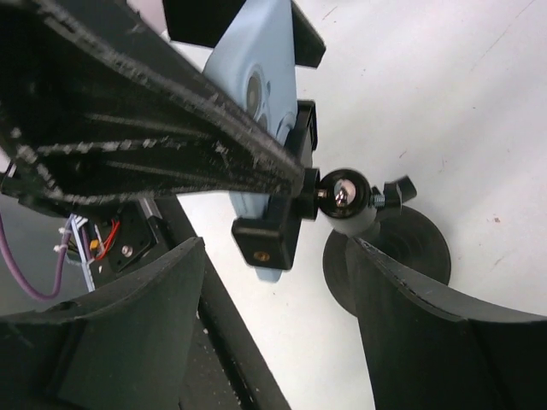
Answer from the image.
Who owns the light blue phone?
I can't tell from the photo who owns it.

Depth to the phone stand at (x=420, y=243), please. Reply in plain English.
Roughly 11.7 inches.

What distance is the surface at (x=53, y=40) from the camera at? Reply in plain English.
Depth: 3.2 inches.

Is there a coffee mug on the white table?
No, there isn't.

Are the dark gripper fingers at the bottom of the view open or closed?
The gripper is open, with a clear gap between its two fingers.

